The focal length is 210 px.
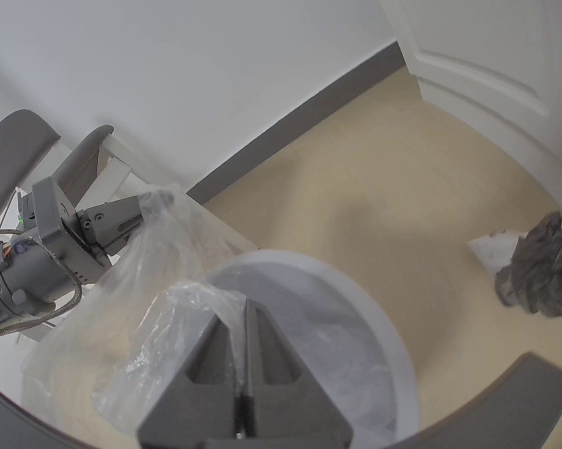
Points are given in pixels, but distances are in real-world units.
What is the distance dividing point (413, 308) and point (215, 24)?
0.76 metres

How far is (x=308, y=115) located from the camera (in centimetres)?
63.5

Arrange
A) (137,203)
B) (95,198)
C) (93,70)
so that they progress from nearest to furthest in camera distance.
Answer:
(137,203), (95,198), (93,70)

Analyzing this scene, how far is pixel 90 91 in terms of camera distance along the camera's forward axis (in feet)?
1.32

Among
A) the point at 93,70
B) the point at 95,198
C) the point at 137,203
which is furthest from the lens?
the point at 93,70

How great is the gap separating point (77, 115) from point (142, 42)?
377 mm

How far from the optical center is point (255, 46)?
0.45 metres

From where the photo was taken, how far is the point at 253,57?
471mm

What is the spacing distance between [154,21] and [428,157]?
2.504ft

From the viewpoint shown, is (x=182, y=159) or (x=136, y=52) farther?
(x=182, y=159)

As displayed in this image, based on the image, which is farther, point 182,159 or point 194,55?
point 182,159

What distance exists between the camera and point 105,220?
0.376 feet

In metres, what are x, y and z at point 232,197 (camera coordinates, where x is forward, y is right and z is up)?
(0.735, -0.176, 0.096)

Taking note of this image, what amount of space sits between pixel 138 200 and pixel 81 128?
780mm

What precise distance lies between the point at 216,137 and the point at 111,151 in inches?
17.04

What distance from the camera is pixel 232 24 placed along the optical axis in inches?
15.32

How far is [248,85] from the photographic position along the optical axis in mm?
530

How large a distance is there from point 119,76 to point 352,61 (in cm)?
74.1

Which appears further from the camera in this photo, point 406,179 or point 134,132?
point 134,132

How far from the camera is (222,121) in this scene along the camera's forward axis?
60.2cm

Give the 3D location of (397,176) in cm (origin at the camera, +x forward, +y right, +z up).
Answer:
(40.3, 24.4, 9.2)

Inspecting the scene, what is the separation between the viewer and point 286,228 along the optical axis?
0.51 meters

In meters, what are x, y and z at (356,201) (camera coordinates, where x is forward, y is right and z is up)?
(0.435, 0.162, 0.046)
